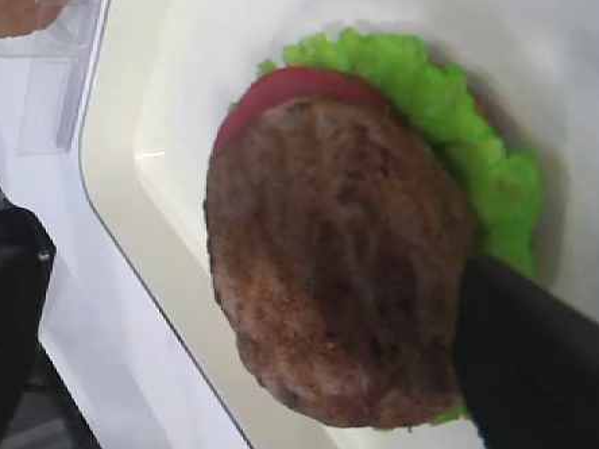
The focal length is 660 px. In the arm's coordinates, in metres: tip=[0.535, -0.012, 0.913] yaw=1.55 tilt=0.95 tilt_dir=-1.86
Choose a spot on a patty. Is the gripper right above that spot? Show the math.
Patty: at (341, 229)
Where the gripper would land: (434, 235)
Error right in the picture ~ -0.015 m
Error up in the picture ~ 0.001 m
Picture right, in the arm's axes = (cos(yaw), sin(yaw)) = (cos(1.55), sin(1.55)) = (0.021, 1.000)
Picture up, in the arm's axes = (-sin(yaw), cos(yaw)) = (-1.000, 0.021)
Move = error right * picture right + error up * picture up = -0.015 * (0.021, 1.000) + 0.001 * (-1.000, 0.021) = (-0.001, -0.015) m
Target = tip + move = (0.535, -0.012) + (-0.001, -0.015) = (0.534, -0.027) m
Length of the move = sqrt((-0.001)**2 + (-0.015)**2) = 0.015 m
Lined up (within 0.02 m)? 0.015 < 0.02, so yes
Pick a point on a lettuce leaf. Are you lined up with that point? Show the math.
Lettuce leaf: at (501, 180)
Where the gripper would land: (434, 235)
Error right in the picture ~ 0.007 m
Error up in the picture ~ 0.013 m
Picture right, in the arm's axes = (cos(yaw), sin(yaw)) = (cos(1.55), sin(1.55)) = (0.021, 1.000)
Picture up, in the arm's axes = (-sin(yaw), cos(yaw)) = (-1.000, 0.021)
Move = error right * picture right + error up * picture up = 0.007 * (0.021, 1.000) + 0.013 * (-1.000, 0.021) = (-0.013, 0.007) m
Target = tip + move = (0.535, -0.012) + (-0.013, 0.007) = (0.522, -0.005) m
Length of the move = sqrt((-0.013)**2 + 0.007**2) = 0.015 m
Lined up (within 0.02 m)? 0.015 < 0.02, so yes
